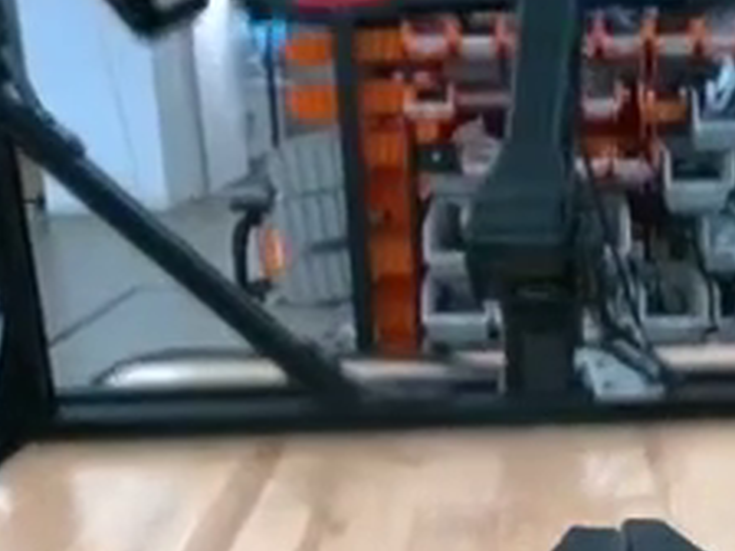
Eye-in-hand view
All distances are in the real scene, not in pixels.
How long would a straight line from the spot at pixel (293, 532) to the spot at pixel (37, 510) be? 16.0 cm
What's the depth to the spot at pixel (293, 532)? 56.9 cm
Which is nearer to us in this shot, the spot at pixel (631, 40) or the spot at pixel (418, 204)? the spot at pixel (631, 40)
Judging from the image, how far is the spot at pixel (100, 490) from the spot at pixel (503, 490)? 24.2 cm
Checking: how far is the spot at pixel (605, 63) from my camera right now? 217.4 cm
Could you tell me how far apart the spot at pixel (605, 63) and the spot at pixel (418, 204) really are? 55.8 cm
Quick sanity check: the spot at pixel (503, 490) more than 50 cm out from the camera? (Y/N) Y
